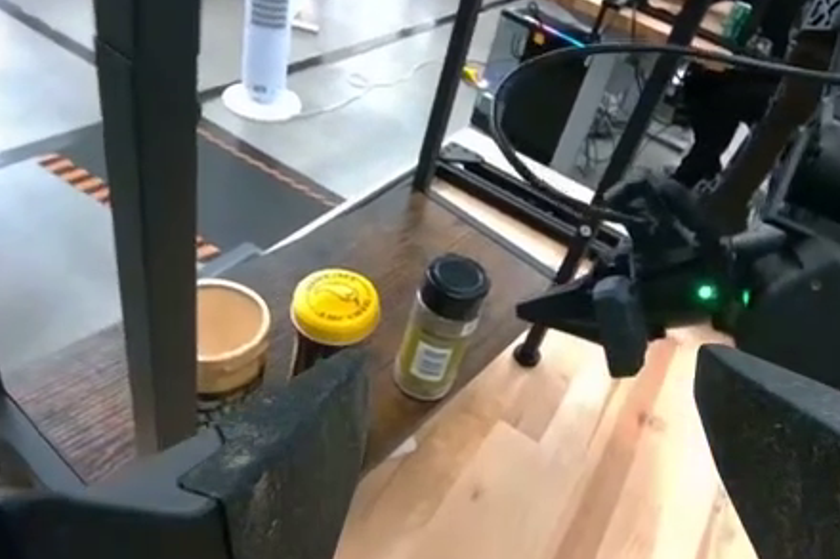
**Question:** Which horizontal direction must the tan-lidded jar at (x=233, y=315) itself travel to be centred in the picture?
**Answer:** right

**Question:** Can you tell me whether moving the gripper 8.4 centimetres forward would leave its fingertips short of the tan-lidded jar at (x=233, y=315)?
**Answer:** yes

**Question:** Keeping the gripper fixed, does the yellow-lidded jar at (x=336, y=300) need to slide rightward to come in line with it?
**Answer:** yes

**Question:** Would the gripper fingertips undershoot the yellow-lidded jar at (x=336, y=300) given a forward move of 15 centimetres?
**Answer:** yes

